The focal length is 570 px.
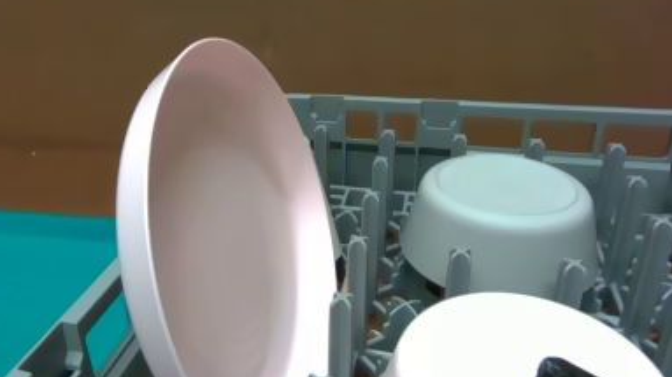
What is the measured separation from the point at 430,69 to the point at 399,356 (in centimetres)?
39.1

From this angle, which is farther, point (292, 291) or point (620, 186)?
point (620, 186)

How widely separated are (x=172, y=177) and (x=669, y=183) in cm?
40.2

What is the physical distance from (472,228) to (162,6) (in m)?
0.410

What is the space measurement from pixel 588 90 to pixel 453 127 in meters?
0.161

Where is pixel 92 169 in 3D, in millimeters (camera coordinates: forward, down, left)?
(613, -22, 276)

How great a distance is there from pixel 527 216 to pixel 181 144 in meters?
0.195

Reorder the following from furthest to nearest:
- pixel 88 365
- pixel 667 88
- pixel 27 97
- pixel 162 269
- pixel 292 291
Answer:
pixel 27 97 > pixel 667 88 > pixel 292 291 > pixel 88 365 > pixel 162 269

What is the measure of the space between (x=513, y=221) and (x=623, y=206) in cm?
11.9

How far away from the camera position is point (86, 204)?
1.769 ft

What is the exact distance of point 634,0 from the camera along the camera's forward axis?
20.57 inches

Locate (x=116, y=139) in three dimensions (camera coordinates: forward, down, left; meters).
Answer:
(0.652, -0.059, 0.263)

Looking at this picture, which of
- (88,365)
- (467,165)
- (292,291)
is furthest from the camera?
(467,165)

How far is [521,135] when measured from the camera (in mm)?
510

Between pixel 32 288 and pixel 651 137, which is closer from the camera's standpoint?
pixel 32 288

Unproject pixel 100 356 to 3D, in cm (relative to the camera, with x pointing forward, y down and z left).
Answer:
(34.9, 10.8, 15.1)

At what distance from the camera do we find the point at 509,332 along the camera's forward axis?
0.240 meters

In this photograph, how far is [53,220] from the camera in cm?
47.4

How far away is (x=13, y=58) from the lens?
62.1 cm

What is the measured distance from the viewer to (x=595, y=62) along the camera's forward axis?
1.803ft

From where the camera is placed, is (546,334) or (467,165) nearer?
(546,334)

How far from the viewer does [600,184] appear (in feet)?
1.466

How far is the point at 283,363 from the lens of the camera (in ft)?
0.921
